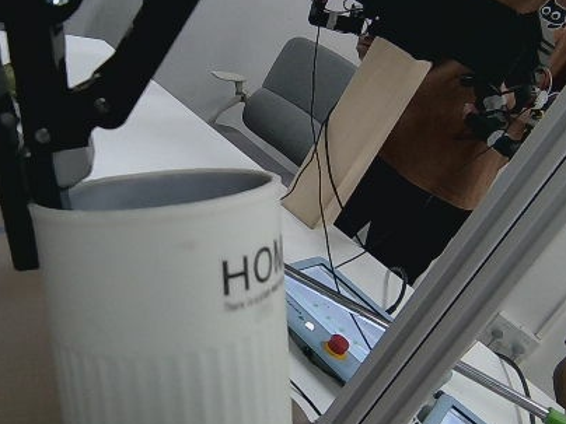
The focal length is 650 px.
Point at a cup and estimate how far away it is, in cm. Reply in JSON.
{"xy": [163, 262], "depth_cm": 19.3}
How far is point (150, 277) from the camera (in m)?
0.194
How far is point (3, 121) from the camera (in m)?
0.207
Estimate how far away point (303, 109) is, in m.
2.495
